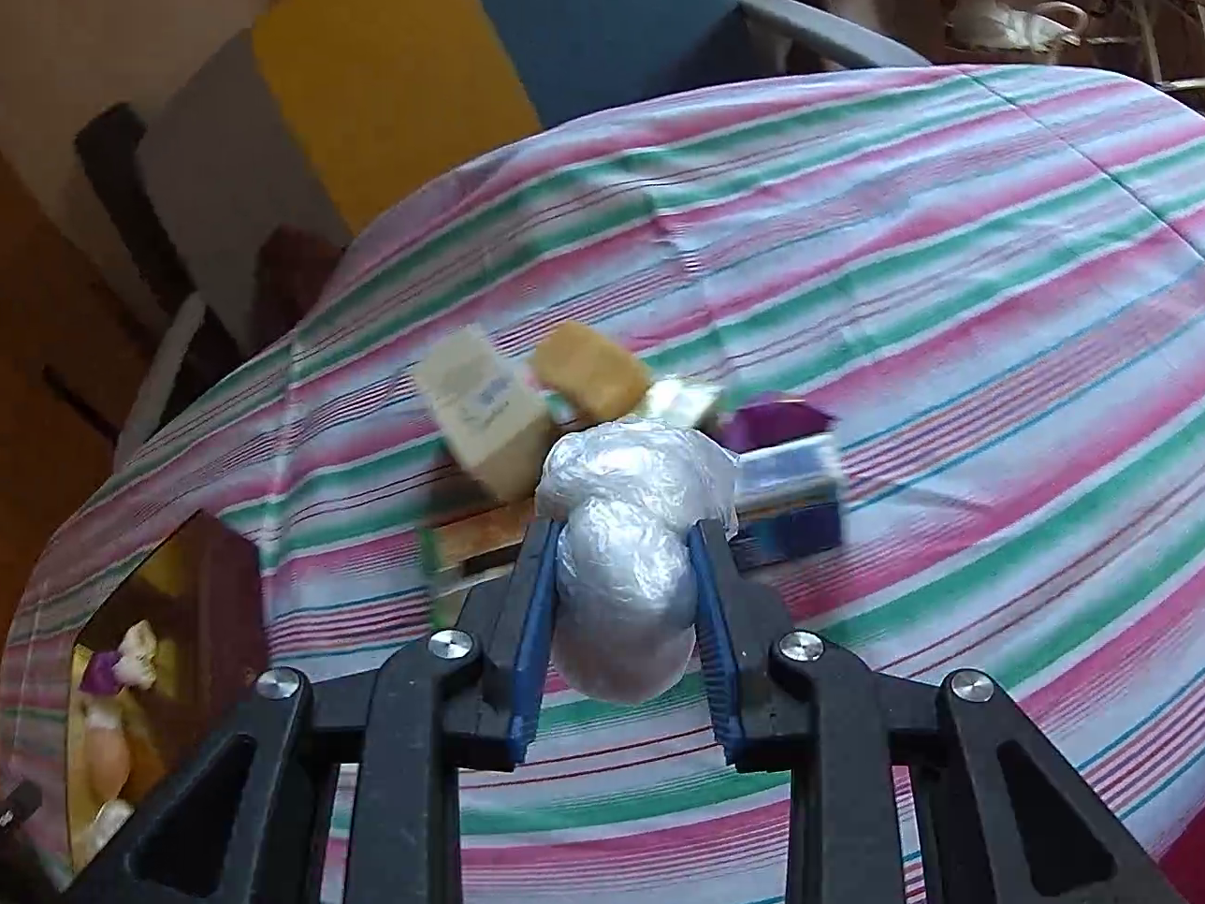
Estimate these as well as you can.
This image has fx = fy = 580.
Sharing only one half of the picture, left or right, which half would mostly show the striped cloth at (1085, 342)? Answer: right
Would you be wrong to say the striped cloth at (1085, 342) is in neither the centre nor the left of the picture? Answer: no
